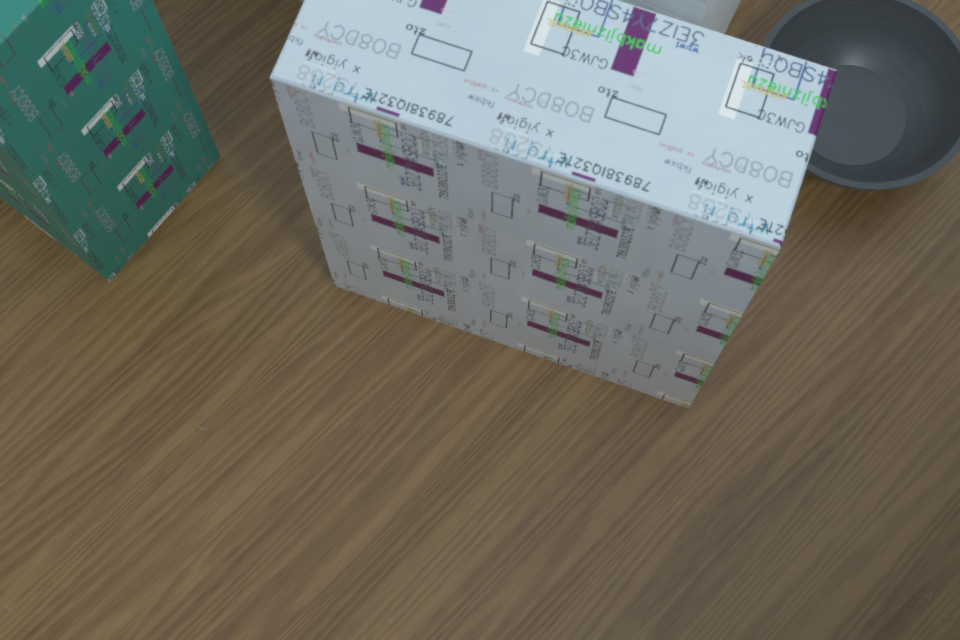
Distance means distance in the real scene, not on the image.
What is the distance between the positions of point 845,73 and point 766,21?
4.4cm

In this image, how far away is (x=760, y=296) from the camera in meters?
0.616

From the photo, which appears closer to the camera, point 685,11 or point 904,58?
point 685,11

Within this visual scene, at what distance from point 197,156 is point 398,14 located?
0.205 m

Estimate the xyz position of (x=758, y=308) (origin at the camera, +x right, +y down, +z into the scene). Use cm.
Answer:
(12.0, -0.5, 61.5)

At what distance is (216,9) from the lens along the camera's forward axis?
0.658 m

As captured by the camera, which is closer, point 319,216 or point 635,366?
point 319,216

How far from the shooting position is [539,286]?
1.712 feet

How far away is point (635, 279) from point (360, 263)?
13.8 centimetres

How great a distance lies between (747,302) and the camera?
463 mm

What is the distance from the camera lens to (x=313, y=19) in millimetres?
435

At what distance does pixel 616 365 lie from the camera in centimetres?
58.0

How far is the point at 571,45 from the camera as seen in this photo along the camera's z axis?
1.418 feet

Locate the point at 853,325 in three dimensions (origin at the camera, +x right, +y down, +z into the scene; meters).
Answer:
(0.160, 0.002, 0.612)

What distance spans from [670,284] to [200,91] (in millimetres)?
273

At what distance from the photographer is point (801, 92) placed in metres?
0.427

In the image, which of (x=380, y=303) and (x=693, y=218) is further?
(x=380, y=303)
